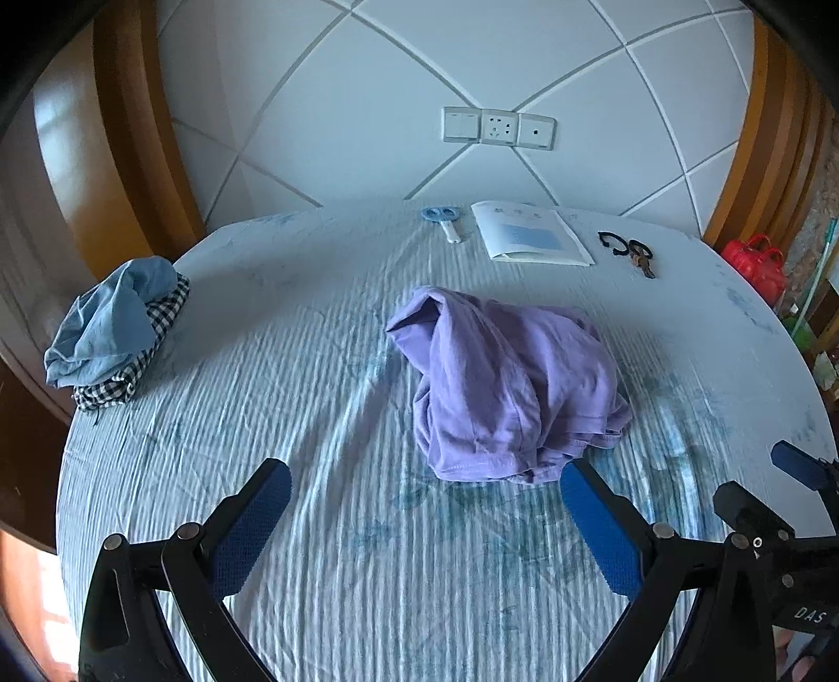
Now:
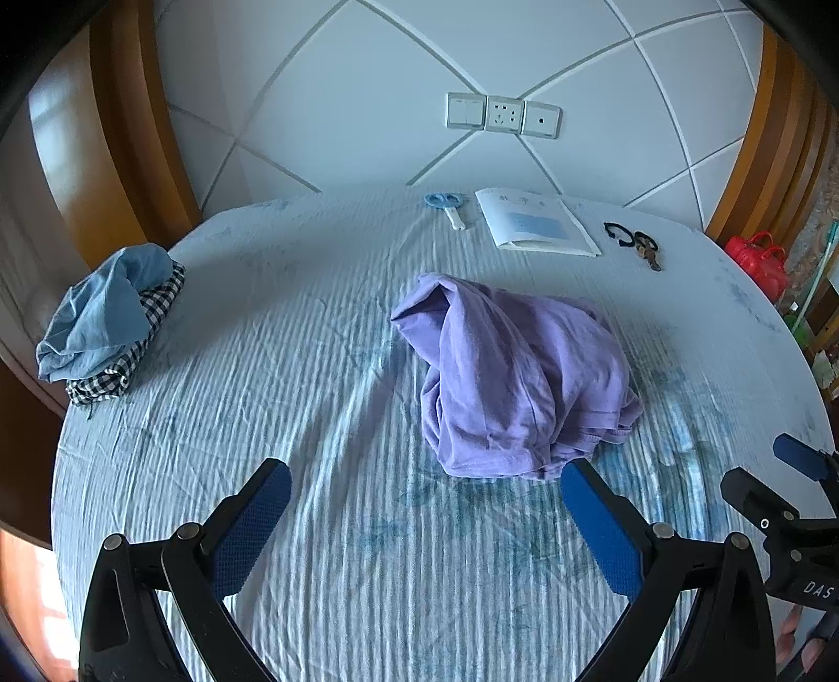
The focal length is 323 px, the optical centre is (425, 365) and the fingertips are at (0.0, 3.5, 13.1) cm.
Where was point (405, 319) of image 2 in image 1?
[399, 331]
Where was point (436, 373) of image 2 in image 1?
[427, 382]
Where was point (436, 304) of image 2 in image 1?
[428, 316]
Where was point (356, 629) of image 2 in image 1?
[350, 627]
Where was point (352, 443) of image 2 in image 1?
[348, 448]
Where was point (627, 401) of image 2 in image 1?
[616, 407]
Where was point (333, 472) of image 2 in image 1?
[329, 476]
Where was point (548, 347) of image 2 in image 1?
[535, 355]
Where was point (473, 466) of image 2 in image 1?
[461, 469]
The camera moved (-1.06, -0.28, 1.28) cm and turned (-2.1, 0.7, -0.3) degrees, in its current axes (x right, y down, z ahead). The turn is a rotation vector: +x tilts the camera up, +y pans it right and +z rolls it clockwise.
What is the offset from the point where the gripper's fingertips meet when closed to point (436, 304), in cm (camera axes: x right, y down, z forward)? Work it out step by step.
Same point in image 1: (428, 316)
Lens distortion: too large to triangulate
Estimated depth ≈ 30.9 cm
Right of the camera = (x - centre x) * depth / focal length = (436 - 425) * 30.9 / 323 = 1.1 cm
Down from the camera = (y - centre y) * depth / focal length = (304 - 365) * 30.9 / 323 = -5.8 cm
From the fingertips = (right, down, depth) - fingertips = (1.1, -5.8, 30.9) - (0.0, 3.5, 13.1) = (1.1, -9.3, 17.8) cm
Is that point where the fingertips would close? no
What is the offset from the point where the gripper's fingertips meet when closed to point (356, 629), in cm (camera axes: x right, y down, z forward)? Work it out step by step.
Same point in image 1: (350, 627)
Lens distortion: large, but it mostly cancels out here
Without the rotation = (350, 627) rotated by (2.1, -0.7, 0.3) degrees = (347, 608)
Disparity in y = 608 - 629 = -21 px
Pixels from centre = 608 - 365 = 243 px
Depth = (focal length * move down - pixels from centre * move ahead) / disparity = (323 * (-0.28) - 243 * 1.28) / (-21) = (-90.44 - 311.04) / (-21) = -401.48 / (-21) = 19.1 cm
Right of the camera ≈ -5.5 cm
Down from the camera ≈ 21.2 cm
From the fingertips = (right, down, depth) - fingertips = (-5.5, 21.2, 19.1) - (0.0, 3.5, 13.1) = (-5.5, 17.7, 6.0) cm
Is that point where the fingertips would close? no
